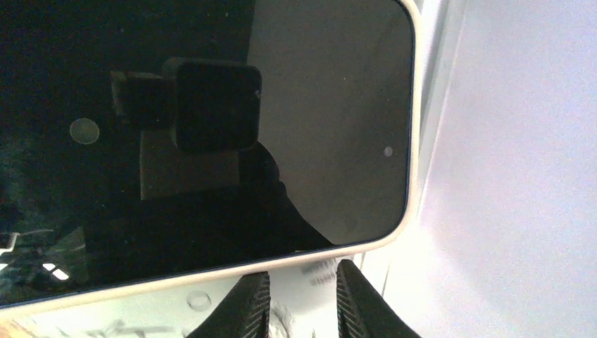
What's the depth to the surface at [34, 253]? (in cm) Around 6.4 cm
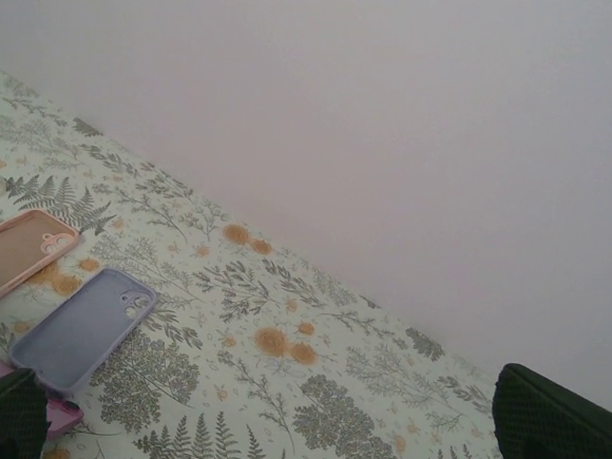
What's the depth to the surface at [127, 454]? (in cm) Around 38.2 cm
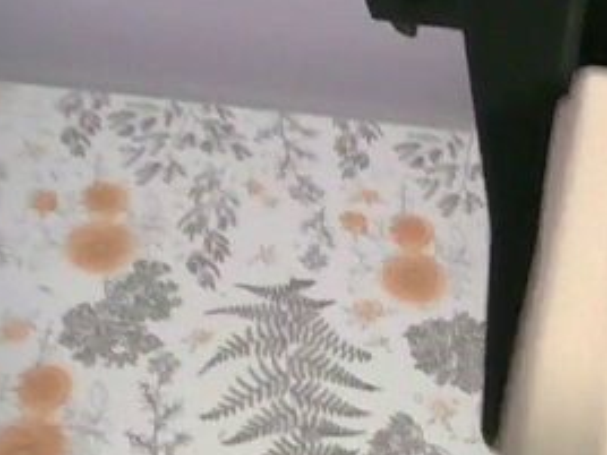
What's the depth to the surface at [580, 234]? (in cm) Around 11.8 cm
